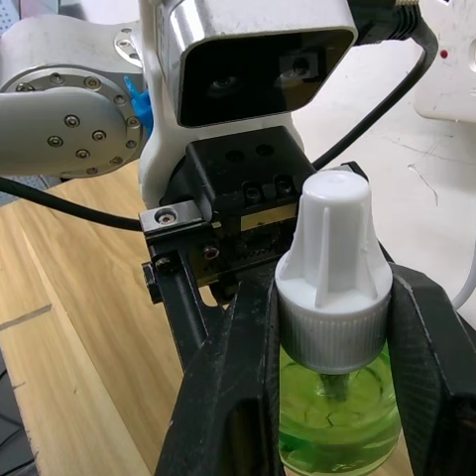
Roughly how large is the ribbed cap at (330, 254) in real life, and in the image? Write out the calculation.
Real span ≈ 4.3 cm
Opposite edges: (323, 170), (342, 374)
Apparent span = √((342 − 323)² + (374 − 170)²) = 205 px
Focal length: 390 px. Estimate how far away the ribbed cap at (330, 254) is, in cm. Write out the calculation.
Distance = focal length × real span / apparent span = 390 × 4.3 / 205 = 8.2 cm
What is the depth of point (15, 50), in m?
0.153
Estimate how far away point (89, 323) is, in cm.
35.1
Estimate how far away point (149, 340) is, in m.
0.331
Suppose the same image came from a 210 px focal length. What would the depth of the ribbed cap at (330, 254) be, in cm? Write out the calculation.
Distance = focal length × real span / apparent span = 210 × 4.3 / 205 = 4.4 cm
